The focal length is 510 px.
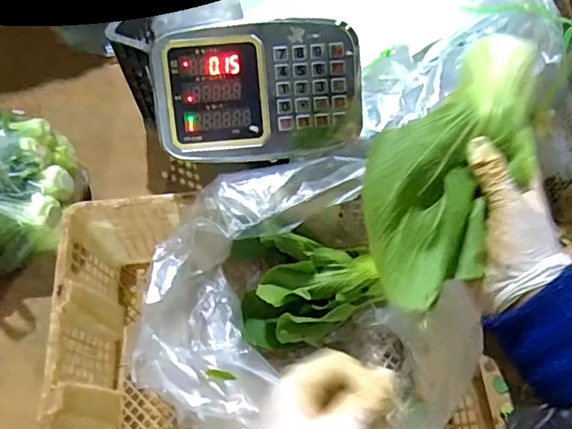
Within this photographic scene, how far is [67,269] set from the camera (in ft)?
1.97

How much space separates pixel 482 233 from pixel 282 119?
31.3 centimetres

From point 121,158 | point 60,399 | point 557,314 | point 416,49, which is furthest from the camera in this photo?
point 121,158

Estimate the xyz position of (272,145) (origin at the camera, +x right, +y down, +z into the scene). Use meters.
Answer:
(-0.016, -0.082, 0.605)

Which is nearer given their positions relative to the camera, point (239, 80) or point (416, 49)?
point (239, 80)

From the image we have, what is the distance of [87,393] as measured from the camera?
1.953 ft

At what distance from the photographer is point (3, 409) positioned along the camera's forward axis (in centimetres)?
76.7

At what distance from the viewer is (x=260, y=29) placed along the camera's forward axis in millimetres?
575

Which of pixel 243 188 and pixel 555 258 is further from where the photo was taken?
pixel 243 188

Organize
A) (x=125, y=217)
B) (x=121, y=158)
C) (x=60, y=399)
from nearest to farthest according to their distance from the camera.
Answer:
(x=60, y=399)
(x=125, y=217)
(x=121, y=158)

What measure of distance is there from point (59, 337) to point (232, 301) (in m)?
0.20

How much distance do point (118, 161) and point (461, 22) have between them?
24.79 inches

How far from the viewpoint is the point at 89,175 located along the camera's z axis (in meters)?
0.93

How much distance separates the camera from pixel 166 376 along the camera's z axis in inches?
22.12

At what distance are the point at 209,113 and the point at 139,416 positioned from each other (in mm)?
404

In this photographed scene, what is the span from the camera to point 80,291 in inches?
23.91

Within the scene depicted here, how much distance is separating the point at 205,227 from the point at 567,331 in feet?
1.30

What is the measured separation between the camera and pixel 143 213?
2.139 ft

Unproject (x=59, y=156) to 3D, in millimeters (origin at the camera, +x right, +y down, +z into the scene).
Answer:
(-376, -97, 847)

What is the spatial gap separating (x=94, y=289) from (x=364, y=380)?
0.47 m

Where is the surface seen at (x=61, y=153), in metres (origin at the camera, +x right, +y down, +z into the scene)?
(-0.376, -0.103, 0.851)

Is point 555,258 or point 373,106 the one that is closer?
point 555,258

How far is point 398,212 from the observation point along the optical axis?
12.99 inches
